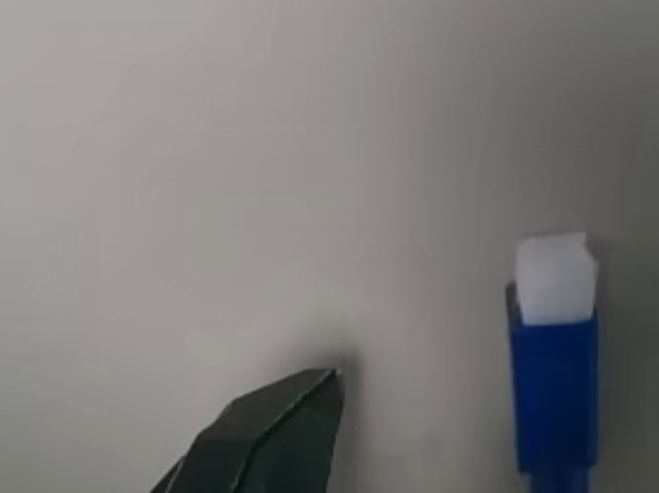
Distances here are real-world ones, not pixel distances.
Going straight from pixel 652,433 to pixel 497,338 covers 3 centimetres.
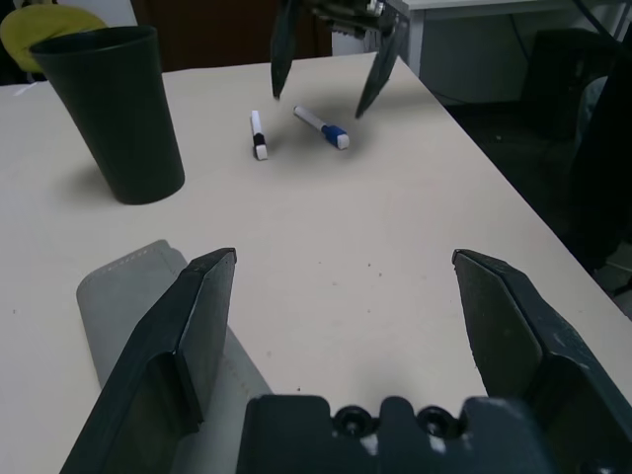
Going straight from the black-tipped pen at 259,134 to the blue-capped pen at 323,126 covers 6 centimetres.
